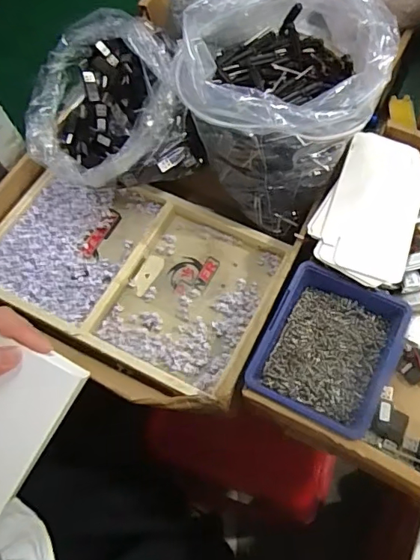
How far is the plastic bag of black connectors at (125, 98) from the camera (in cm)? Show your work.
Opposite edges: (109, 8), (109, 186)
Physical span ≈ 21.1 cm
Span in the image = 186 - 8 = 178 px
Focal length ≈ 500 px
Depth = focal length * physical span / span in the image = 500 * 21.1 / 178 = 59.3 cm
